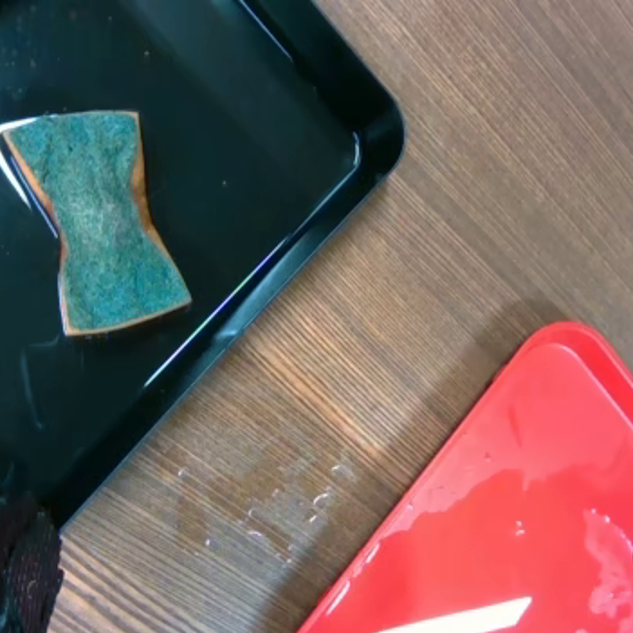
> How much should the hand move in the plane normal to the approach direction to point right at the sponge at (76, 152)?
4.3 inches to the left, 1.2 inches up
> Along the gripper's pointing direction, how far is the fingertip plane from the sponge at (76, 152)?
Around 6.9 inches
